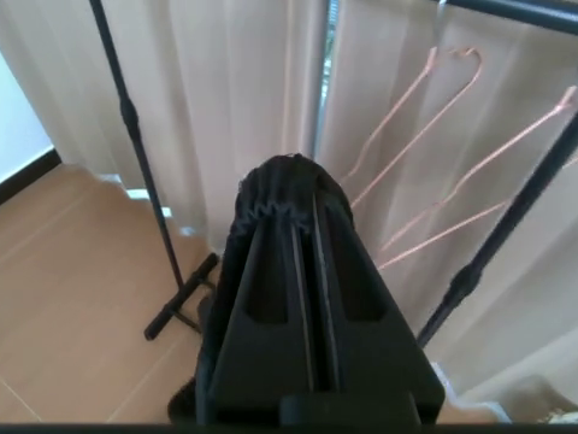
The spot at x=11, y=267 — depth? 155.6 centimetres
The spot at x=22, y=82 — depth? 154.4 centimetres
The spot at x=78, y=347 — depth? 135.9 centimetres
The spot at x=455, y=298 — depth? 65.1 centimetres
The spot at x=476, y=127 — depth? 69.4 centimetres
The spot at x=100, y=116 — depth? 143.7 centimetres
